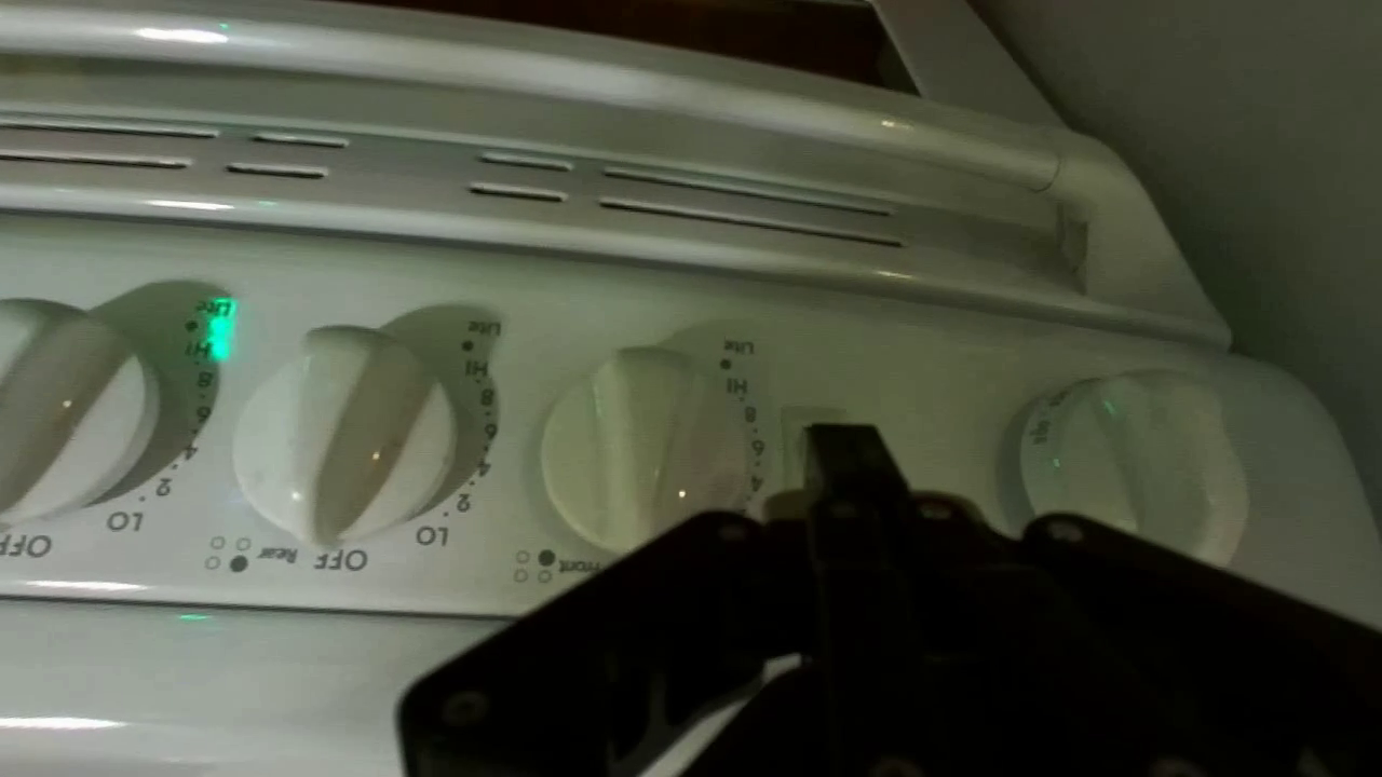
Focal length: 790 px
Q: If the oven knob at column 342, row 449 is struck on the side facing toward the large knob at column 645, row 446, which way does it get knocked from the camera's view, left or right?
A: left
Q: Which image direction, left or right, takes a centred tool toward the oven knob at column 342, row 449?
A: left
